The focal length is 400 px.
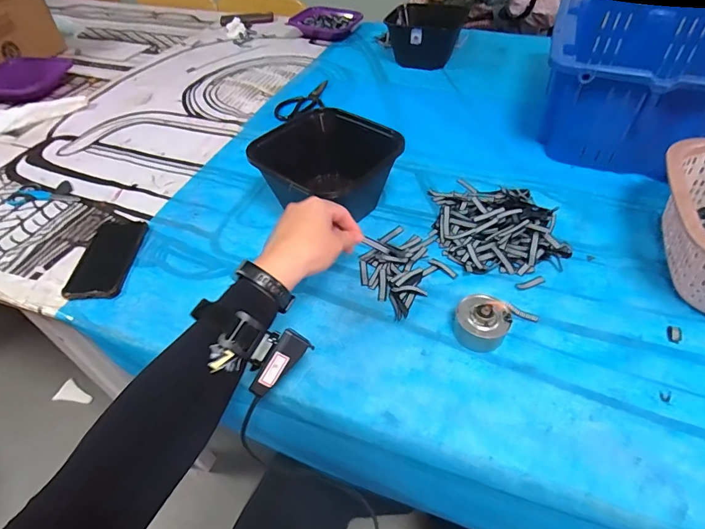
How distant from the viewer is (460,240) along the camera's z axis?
1.877ft

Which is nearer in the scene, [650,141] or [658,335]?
[658,335]

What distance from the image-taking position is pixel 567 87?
635mm

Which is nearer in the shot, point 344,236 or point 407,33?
point 344,236

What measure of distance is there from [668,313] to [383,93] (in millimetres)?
691

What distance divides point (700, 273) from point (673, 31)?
658 millimetres

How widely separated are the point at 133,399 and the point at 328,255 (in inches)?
8.78

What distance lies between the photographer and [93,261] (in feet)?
1.880

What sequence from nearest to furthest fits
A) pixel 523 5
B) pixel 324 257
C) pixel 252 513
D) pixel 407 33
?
pixel 324 257
pixel 252 513
pixel 407 33
pixel 523 5

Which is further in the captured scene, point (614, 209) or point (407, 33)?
point (407, 33)

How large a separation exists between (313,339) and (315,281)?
9.1 centimetres

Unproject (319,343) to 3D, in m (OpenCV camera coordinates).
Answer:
(-0.038, 0.093, 0.470)

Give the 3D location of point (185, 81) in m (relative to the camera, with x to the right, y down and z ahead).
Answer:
(-0.423, -0.462, 1.024)

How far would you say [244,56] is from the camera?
1.128 meters

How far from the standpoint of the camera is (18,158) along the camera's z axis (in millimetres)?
823

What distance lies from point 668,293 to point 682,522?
266 mm

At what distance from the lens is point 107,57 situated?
1.198m

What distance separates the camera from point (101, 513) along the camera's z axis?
31.0 centimetres

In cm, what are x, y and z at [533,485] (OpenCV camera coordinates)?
(16.7, 20.4, 37.1)

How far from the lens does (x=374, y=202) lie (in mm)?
616

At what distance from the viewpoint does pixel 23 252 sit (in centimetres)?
60.7

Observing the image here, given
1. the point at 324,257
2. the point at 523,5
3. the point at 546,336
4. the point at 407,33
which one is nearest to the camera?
the point at 324,257

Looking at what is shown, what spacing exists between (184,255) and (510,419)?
1.528ft
